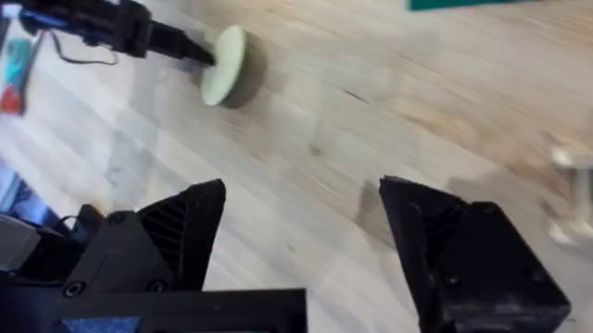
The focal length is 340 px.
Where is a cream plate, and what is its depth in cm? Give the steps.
Pixel: (222, 63)
Edges: (207, 105), (241, 27)
Size in pixels = √((241 - 207)² + (105 - 27)²) = 85 px
Physical size ≈ 11.7 cm
Depth = focal length × physical size / size in pixels = 340 × 11.7 / 85 = 46.8 cm
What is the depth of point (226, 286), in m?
0.484
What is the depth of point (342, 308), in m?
0.410
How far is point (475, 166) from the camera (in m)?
0.358
